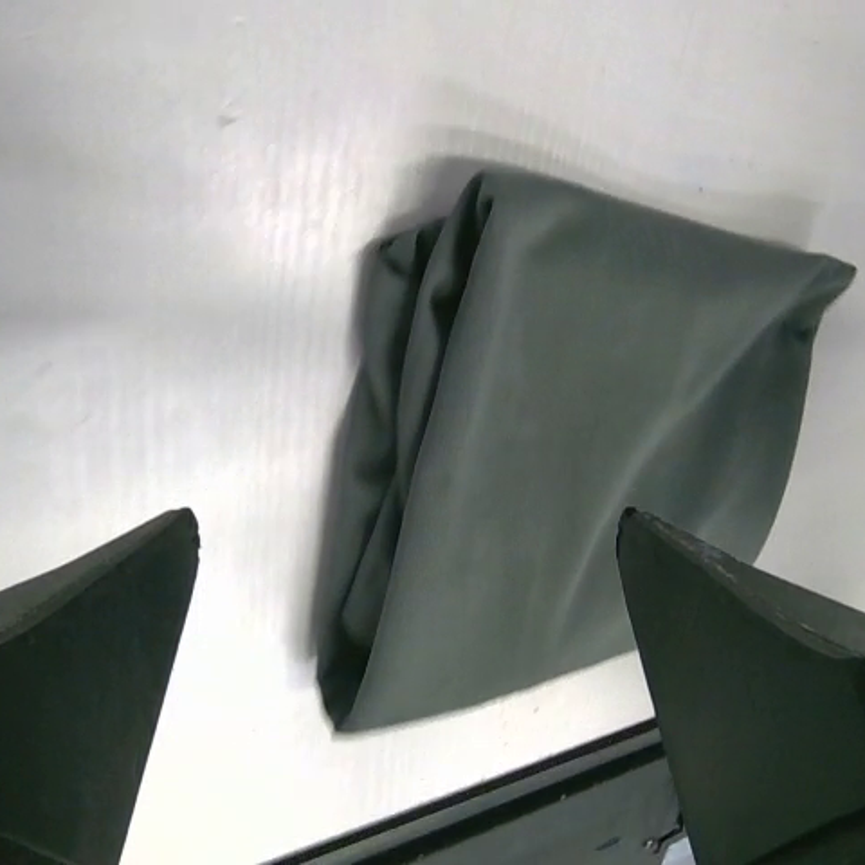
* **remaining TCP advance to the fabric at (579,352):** 4 inches
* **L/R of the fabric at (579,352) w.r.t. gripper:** right
